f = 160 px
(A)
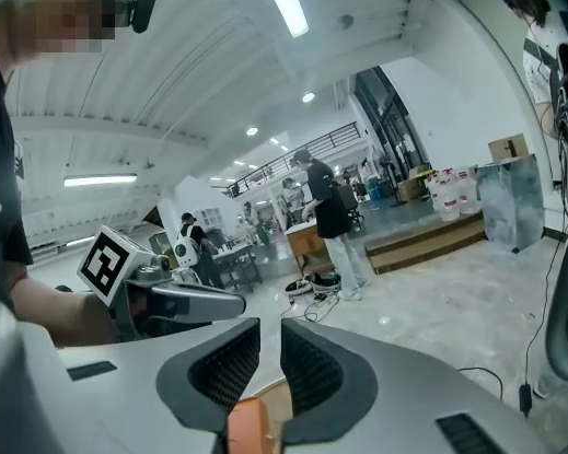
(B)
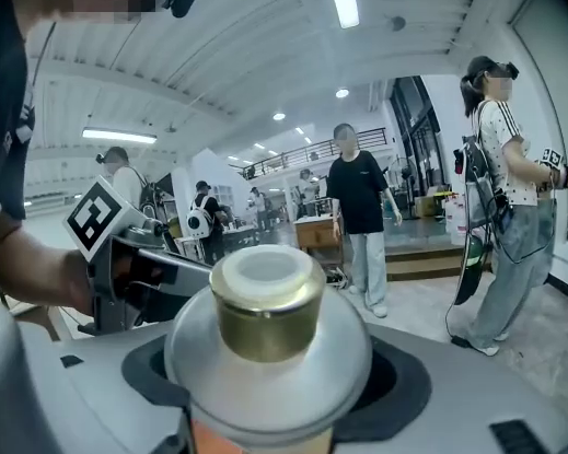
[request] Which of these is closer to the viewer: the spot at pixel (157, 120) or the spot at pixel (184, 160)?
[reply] The spot at pixel (157, 120)
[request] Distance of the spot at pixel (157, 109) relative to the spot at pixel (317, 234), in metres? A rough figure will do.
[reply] 3.1 metres
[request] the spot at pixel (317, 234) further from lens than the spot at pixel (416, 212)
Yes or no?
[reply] No
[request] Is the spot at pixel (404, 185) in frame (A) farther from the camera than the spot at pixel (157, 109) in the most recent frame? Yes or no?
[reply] Yes
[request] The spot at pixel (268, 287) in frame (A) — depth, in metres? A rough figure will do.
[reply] 2.6 metres
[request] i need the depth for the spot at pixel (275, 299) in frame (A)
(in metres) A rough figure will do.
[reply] 2.1 metres
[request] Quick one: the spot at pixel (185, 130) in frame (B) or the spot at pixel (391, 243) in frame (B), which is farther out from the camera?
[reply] The spot at pixel (185, 130) in frame (B)
